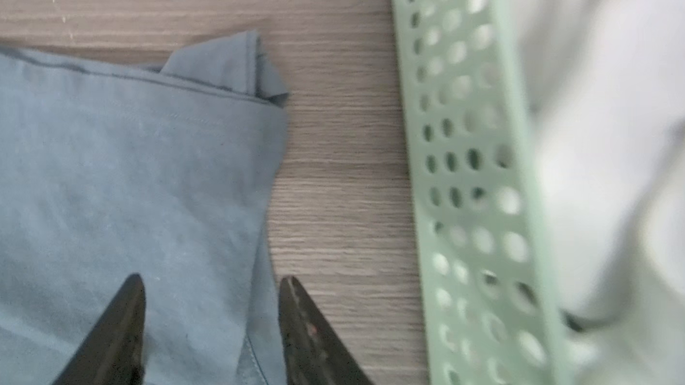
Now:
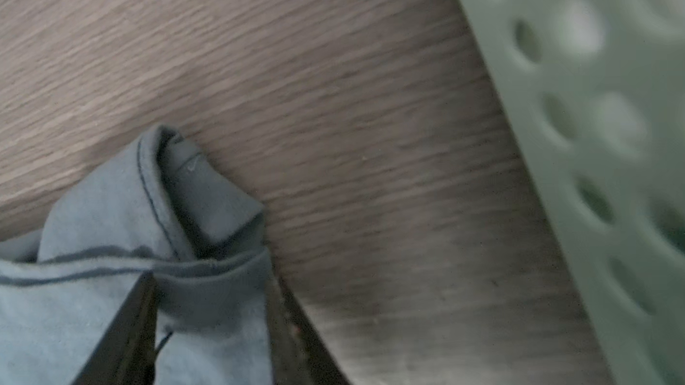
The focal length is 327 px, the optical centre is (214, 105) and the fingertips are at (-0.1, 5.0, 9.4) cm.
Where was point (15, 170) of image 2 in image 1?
[130, 31]
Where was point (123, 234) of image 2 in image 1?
[217, 76]
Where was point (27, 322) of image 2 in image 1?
[140, 106]
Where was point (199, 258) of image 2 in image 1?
[263, 99]
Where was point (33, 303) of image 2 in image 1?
[151, 95]
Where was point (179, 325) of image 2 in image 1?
[236, 131]
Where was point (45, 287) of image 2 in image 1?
[163, 87]
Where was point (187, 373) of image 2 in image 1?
[229, 158]
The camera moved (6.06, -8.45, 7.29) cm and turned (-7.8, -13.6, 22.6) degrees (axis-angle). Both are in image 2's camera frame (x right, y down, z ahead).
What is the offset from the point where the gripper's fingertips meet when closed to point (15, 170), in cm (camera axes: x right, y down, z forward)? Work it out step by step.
Match in image 1: (130, 31)
Lens distortion: small
Without the rotation = (130, 31) rotated by (7.8, 13.6, -22.6) degrees = (176, 11)
Parallax in x = 176 - 15 = 161 px
Pixels from centre = 176 - 214 = -38 px
Depth = (focal length * move right - pixels from centre * move ahead) / parallax = (327 * 6.06 - (-38) * 7.29) / 161 = (1981.62 - (-277.02)) / 161 = 2258.64 / 161 = 14.0 cm
Right of the camera ~ -8.5 cm
Down from the camera ~ 2.6 cm
Offset = (right, down, depth) - fingertips = (-8.5, 2.6, 14.0) - (-0.1, 5.0, 9.4) = (-8.4, -2.4, 4.6) cm
Is that point where the fingertips would close? no
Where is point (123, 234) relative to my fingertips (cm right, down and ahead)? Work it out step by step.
Match in image 1: (217, 76)
Lens distortion: small
Without the rotation = (217, 76) rotated by (7.8, 13.6, -22.6) degrees = (274, 15)
Parallax in y = 15 - 234 = -219 px
Pixels from centre = 15 - 105 = -90 px
Depth = (focal length * move down - pixels from centre * move ahead) / parallax = (327 * (-8.45) - (-90) * 7.29) / (-219) = (-2763.15 - (-656.1)) / (-219) = -2107.05 / (-219) = 9.6 cm
Right of the camera ~ -2.7 cm
Down from the camera ~ 3.6 cm
Offset = (right, down, depth) - fingertips = (-2.7, 3.6, 9.6) - (-0.1, 5.0, 9.4) = (-2.6, -1.4, 0.2) cm
Is that point where the fingertips would close? maybe
